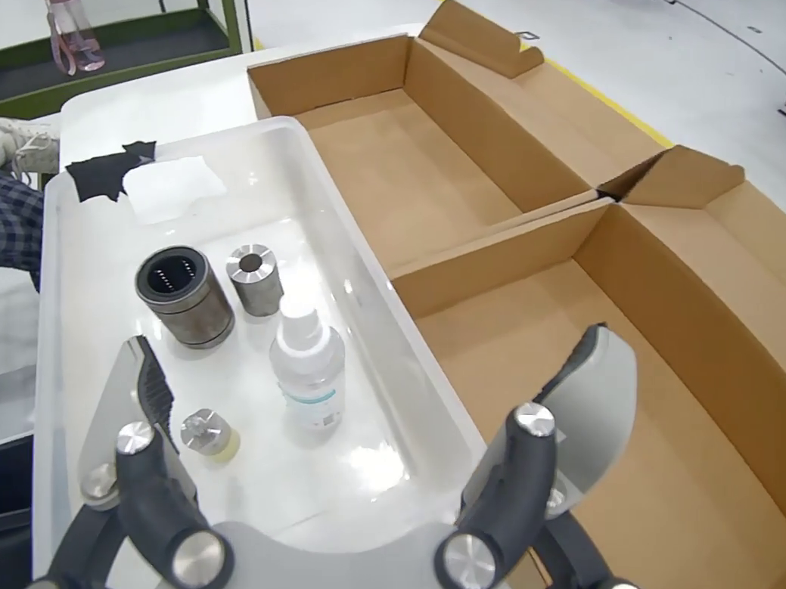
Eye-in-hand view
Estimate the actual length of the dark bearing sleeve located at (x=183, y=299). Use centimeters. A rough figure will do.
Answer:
approximately 8 cm
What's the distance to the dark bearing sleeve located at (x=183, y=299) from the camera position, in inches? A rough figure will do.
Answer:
approximately 9 in
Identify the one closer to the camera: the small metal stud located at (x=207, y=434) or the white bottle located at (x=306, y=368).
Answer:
the white bottle
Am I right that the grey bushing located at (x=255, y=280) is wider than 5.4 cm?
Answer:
no
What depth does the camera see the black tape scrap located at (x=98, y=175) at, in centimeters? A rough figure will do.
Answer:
approximately 27 cm
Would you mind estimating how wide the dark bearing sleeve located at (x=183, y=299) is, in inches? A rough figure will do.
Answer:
approximately 2 in
